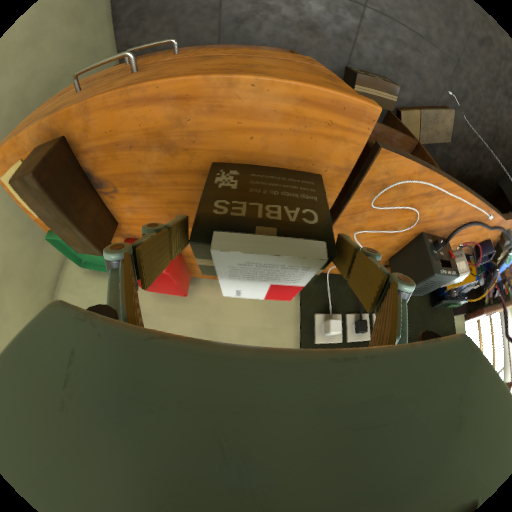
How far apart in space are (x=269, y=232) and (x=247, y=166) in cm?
9.1

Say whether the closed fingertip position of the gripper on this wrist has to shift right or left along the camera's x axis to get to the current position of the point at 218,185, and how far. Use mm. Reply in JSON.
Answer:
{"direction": "left", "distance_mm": 45}

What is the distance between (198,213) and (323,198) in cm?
12.7

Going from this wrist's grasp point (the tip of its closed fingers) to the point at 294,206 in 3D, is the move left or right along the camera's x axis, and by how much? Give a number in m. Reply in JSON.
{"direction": "right", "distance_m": 0.030}

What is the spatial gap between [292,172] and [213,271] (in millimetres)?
142

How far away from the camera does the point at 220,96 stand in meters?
0.141

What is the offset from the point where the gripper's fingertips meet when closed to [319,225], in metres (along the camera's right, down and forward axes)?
(0.053, -0.013, -0.017)

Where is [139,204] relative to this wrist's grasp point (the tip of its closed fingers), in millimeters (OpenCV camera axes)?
(-194, -67, 82)

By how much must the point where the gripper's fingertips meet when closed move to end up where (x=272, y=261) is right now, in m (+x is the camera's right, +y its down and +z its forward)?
(0.005, 0.019, -0.051)

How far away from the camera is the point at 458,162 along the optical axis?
30.39 inches

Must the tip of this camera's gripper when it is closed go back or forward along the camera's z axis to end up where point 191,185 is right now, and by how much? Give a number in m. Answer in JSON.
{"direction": "forward", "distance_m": 0.048}

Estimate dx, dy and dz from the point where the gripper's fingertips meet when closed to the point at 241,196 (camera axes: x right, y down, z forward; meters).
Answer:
(-0.021, -0.042, -0.010)

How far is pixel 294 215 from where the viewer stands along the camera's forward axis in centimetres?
18.5

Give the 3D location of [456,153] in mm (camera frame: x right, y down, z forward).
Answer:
(1304, -667, 724)

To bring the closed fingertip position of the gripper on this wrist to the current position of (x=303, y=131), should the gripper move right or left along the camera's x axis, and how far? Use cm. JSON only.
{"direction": "right", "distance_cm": 4.0}

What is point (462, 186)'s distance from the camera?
225mm

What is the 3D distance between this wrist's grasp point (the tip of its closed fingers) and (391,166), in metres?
0.230

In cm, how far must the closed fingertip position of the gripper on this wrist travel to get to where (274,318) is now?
38.7

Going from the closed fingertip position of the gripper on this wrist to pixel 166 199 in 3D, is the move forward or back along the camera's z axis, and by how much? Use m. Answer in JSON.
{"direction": "forward", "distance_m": 0.073}

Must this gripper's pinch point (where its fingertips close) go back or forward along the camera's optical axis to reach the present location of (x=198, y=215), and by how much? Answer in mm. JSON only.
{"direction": "back", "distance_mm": 24}
